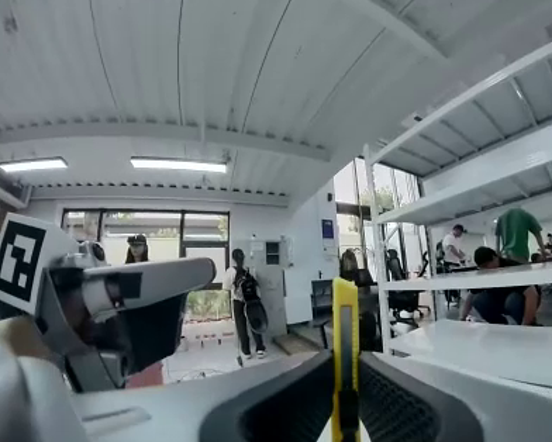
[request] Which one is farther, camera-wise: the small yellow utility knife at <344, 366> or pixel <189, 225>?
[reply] Pixel <189, 225>.
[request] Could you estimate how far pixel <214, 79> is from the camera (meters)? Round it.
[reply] 1.87 m.
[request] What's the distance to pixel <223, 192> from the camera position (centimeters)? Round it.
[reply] 424 cm.
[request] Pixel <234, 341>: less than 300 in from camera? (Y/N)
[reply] Y.
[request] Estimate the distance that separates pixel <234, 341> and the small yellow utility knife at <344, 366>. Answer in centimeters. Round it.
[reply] 415 cm.
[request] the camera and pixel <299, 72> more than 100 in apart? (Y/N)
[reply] N.
